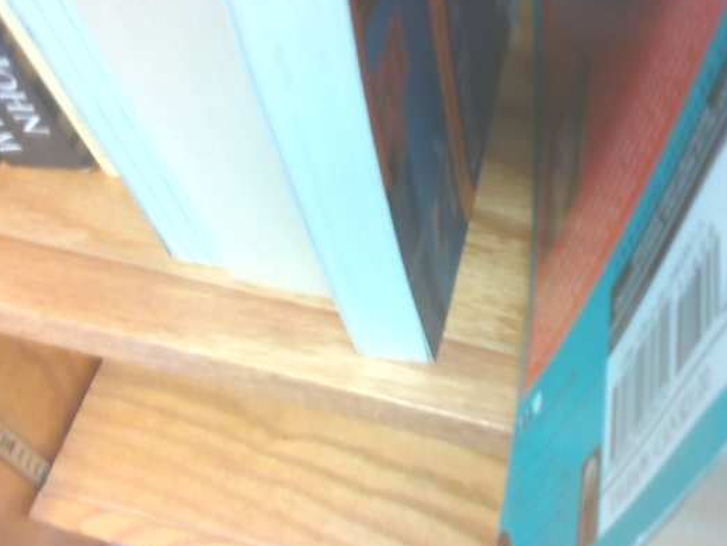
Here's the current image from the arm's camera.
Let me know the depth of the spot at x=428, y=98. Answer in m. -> It's roughly 0.176 m from the lens.
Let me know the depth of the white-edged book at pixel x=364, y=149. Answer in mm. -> Estimated at 145 mm.
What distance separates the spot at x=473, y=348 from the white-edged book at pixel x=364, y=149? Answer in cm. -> Estimated: 8.0 cm.
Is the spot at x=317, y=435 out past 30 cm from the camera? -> Yes.
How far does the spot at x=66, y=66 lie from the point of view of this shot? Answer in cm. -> Approximately 16.9 cm.
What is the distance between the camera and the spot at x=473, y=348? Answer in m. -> Somewhere near 0.208 m.
